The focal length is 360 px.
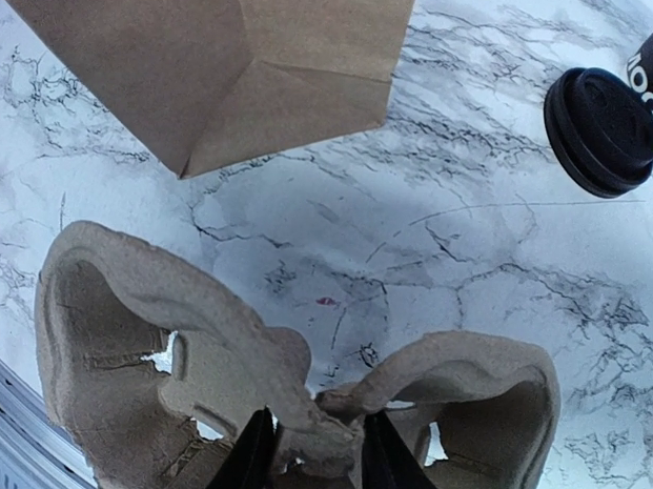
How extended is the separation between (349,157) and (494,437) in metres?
0.152

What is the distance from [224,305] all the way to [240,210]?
0.438 ft

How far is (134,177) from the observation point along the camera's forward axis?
0.192m

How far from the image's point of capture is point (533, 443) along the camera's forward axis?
0.100 m

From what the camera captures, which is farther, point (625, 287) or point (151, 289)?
point (625, 287)

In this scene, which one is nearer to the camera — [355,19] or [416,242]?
[355,19]

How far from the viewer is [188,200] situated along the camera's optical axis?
190 millimetres

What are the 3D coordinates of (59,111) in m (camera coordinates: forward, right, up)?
(0.199, -0.190, 0.095)

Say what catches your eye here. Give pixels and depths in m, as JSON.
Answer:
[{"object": "brown pulp cup carrier", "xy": [145, 340], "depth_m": 0.113}]

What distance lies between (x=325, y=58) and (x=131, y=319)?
12.3cm

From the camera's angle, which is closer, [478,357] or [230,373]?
[478,357]

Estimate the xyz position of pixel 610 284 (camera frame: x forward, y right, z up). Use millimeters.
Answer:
(184, 183, -26)

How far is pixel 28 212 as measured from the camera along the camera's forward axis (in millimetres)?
190

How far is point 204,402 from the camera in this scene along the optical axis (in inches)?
4.49

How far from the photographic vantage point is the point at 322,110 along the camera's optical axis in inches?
7.00

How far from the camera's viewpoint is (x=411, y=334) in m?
0.182

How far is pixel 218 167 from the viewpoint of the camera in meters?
0.191

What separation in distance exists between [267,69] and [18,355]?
0.244 meters
